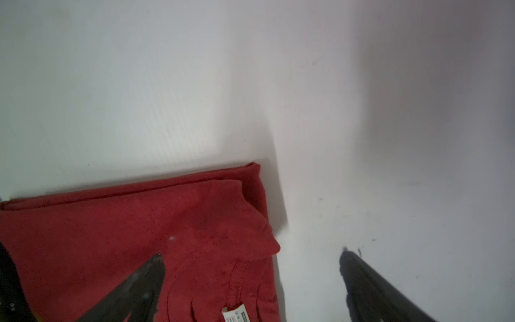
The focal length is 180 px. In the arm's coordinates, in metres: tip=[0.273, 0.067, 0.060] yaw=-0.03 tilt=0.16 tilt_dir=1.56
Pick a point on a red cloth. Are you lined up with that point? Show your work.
Red cloth: at (77, 239)
Going straight down, the gripper lands at: (254, 219)
Offset right in the picture ≈ -0.143 m
Offset up in the picture ≈ -0.023 m
Picture right, in the arm's axes = (cos(yaw), sin(yaw)) = (cos(-0.03), sin(-0.03)) = (1.000, -0.030)
Picture up, in the arm's axes = (-sin(yaw), cos(yaw)) = (0.030, 1.000)
Move = offset right × picture right + offset up × picture up = -0.143 × (1.000, -0.030) + (-0.023) × (0.030, 1.000) = (-0.144, -0.019) m
Target = tip + move = (0.273, 0.067) + (-0.144, -0.019) = (0.129, 0.048) m
Length of the move = √((-0.144)² + (-0.019)²) = 0.145 m
Lined up (within 0.02 m)? 0.145 ≥ 0.02, so no
